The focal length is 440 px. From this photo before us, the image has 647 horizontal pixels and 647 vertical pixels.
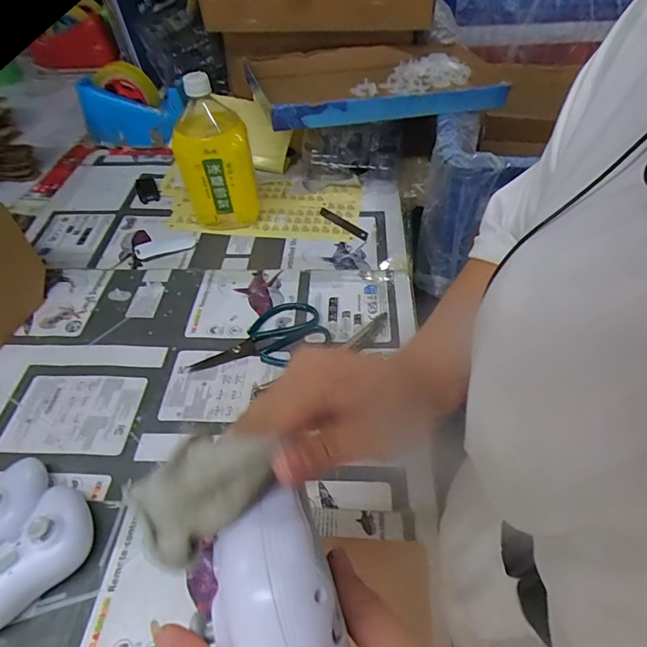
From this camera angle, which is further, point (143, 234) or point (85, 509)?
point (143, 234)

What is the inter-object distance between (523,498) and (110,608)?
33.1 centimetres

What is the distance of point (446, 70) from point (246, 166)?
0.41 meters

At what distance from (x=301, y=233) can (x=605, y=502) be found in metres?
0.55

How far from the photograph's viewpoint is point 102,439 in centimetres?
43.7

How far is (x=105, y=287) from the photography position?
1.915 feet

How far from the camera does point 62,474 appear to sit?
41.3 cm

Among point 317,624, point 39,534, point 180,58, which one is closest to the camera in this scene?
point 317,624

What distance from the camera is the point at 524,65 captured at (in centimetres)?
114.9

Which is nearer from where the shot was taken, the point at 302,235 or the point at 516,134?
the point at 302,235

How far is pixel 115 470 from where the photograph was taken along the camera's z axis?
1.362 feet

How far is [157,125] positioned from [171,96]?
0.187ft

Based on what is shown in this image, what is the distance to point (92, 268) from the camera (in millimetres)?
613

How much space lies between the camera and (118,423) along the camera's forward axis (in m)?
0.45

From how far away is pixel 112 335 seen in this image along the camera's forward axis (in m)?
0.52

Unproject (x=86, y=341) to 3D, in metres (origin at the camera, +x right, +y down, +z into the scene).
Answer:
(-0.282, 0.022, 0.518)

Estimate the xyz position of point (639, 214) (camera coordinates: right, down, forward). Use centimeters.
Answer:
(11.0, -3.8, 15.2)

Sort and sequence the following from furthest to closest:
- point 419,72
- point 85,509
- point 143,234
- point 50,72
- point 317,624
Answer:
1. point 50,72
2. point 419,72
3. point 143,234
4. point 85,509
5. point 317,624

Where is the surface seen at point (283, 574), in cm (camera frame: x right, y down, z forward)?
(-1.4, 8.7, 15.1)

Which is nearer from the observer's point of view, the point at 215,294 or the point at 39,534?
the point at 39,534

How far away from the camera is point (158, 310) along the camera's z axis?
553 mm

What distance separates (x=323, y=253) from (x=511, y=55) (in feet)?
3.13

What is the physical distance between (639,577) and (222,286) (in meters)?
0.51
